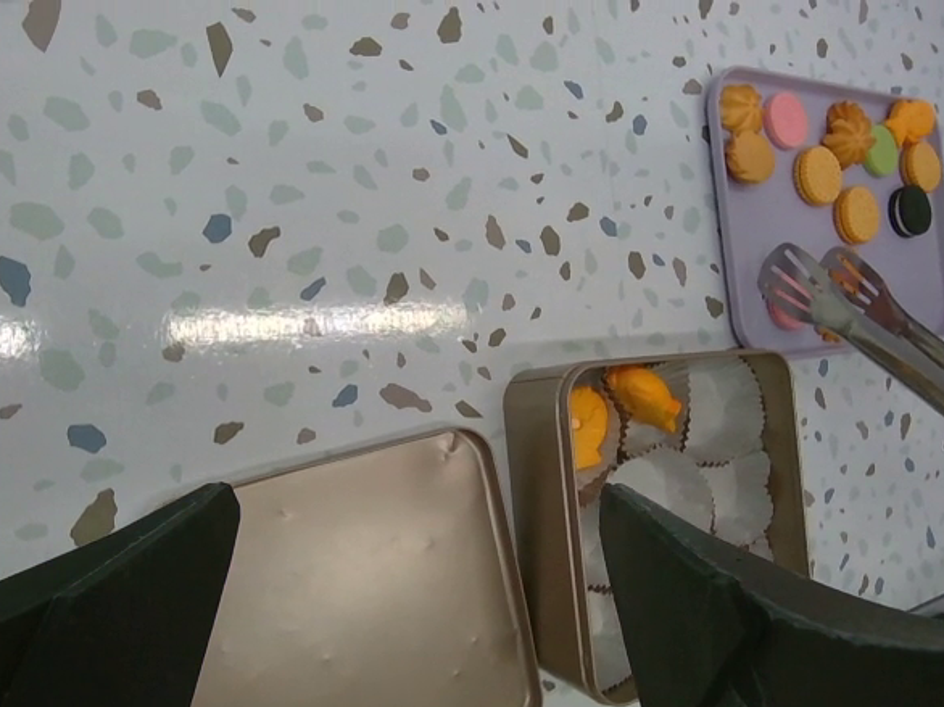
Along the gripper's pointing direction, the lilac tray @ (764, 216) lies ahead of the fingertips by 338 mm.
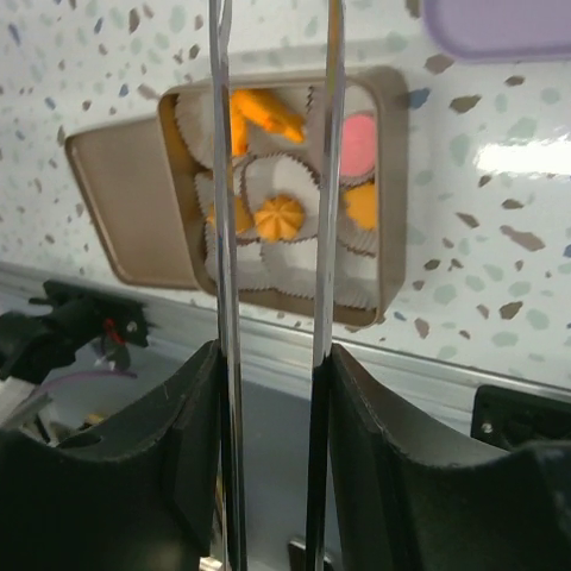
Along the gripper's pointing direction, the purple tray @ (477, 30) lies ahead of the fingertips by 220 mm.
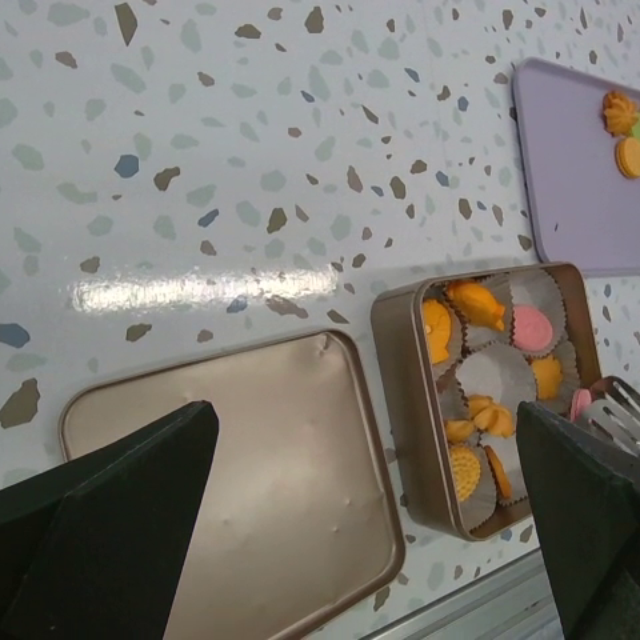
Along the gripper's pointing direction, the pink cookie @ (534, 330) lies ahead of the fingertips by 217 mm.
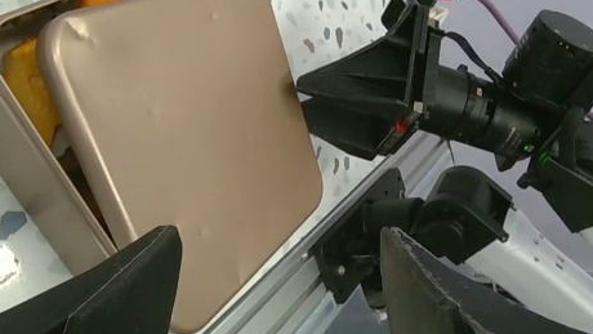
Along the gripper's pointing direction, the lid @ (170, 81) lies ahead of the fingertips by 141 mm.
